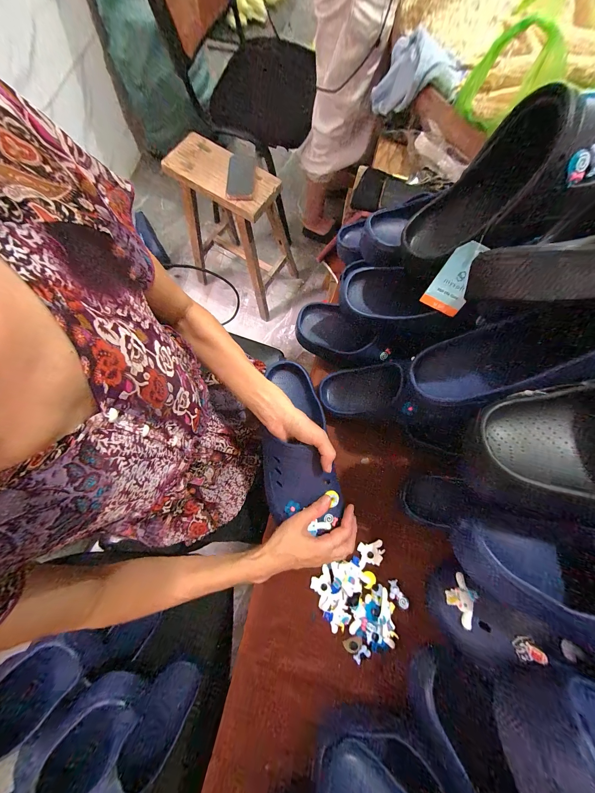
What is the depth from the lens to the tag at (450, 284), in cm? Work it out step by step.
Opposite edges: (482, 243), (435, 310)
True size parallel to the image plane ≈ 10.0 cm
Apparent size = √((482 − 435)² + (310 − 243)²) = 82 px
Focal length ≈ 260 px
Depth = focal length × true size ÷ apparent size = 260 × 10.0 ÷ 82 = 31.7 cm
